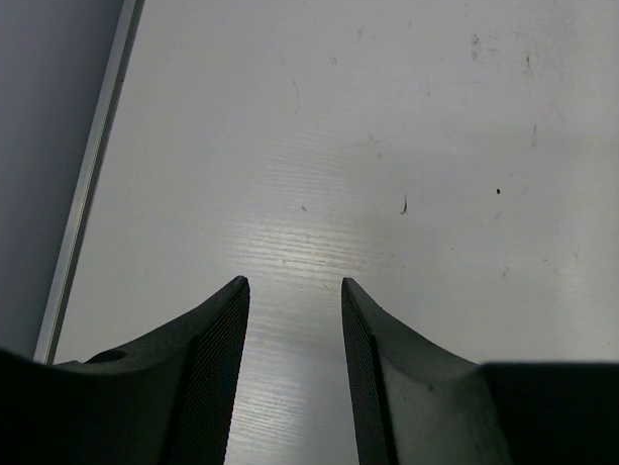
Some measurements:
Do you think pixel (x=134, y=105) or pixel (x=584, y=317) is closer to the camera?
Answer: Pixel (x=584, y=317)
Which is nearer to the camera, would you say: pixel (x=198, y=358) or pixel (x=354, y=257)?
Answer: Pixel (x=198, y=358)
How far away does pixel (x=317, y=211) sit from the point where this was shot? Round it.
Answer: Around 28 centimeters
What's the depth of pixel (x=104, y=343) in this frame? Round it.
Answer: Around 27 centimeters
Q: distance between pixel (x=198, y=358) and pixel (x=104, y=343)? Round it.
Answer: Around 22 centimeters
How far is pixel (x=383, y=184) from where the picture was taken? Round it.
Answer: Around 28 centimeters
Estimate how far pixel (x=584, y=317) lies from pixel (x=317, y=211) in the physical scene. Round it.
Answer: Around 19 centimeters
